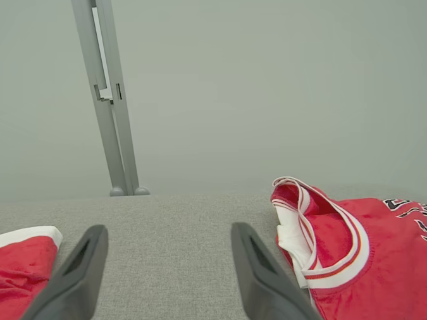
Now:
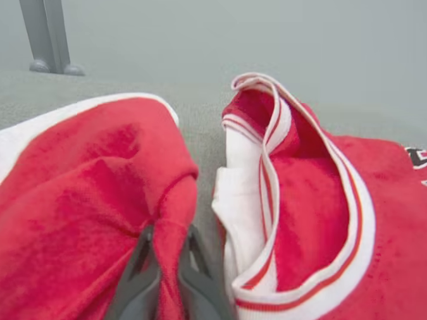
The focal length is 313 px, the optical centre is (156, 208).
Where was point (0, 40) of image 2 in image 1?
[89, 179]
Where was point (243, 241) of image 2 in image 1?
[301, 257]
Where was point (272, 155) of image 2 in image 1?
[304, 215]
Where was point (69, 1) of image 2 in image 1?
[138, 148]
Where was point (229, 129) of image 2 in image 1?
[277, 206]
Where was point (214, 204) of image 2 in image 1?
[279, 244]
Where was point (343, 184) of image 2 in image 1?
[346, 222]
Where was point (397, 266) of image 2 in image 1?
[384, 255]
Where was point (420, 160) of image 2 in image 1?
[394, 205]
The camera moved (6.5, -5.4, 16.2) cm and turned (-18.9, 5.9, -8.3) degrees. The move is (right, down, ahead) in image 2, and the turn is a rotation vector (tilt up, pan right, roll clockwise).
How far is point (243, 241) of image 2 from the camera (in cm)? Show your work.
In image 1: (301, 257)
Lens distortion: small
With the camera's turn undone = (301, 257) rotated by (18.9, -5.9, 8.3) degrees = (262, 171)
Parallax in y = 171 − 241 = -70 px
Pixels from centre = 171 − 208 = -37 px
Depth = (focal length × move down − pixels from centre × move ahead) / parallax = (313 × (-5.4) − (-37) × 16.2) / (-70) = (-1690.2 − (-599.4)) / (-70) = -1090.8 / (-70) = 15.6 cm
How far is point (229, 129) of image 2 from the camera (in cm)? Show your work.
In image 1: (277, 206)
Lens distortion: small
With the camera's turn undone = (277, 206) rotated by (18.9, -5.9, 8.3) degrees = (253, 117)
Parallax in x = 253 − 229 = 24 px
Pixels from centre = 253 − 156 = 97 px
Depth = (focal length × move right − pixels from centre × move ahead) / parallax = (313 × 6.5 − 97 × 16.2) / 24 = (2034.5 − 1571.4) / 24 = 463.1 / 24 = 19.3 cm
